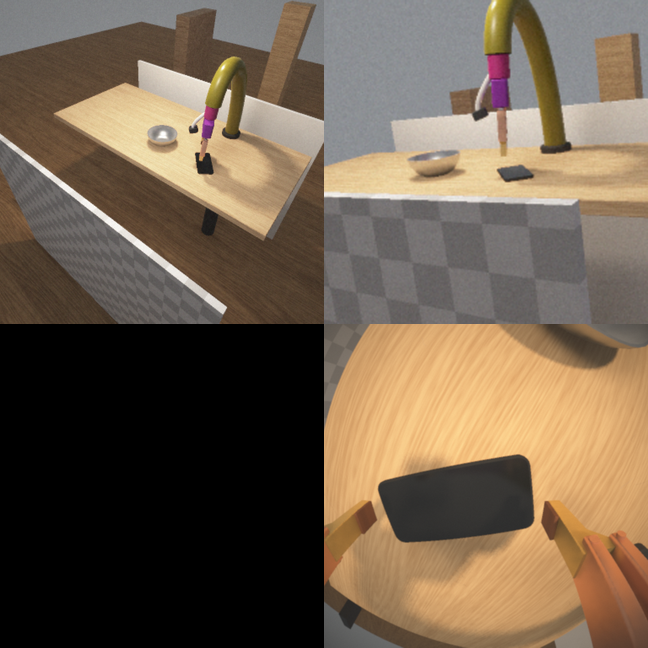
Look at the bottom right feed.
how far away is the phone at column 460, row 500 from pixel column 435, row 577
Tell me briefly.
Answer:
I'd say 0.115 metres.
Can you tell me which is farther away, pixel column 412, row 570 or the phone at column 460, row 500? Tell me briefly.
Answer:
Pixel column 412, row 570 lies farther out.
How far is pixel column 498, row 452 from where the picture was taken? Tell me briefly.
Answer:
It's about 0.134 metres away.
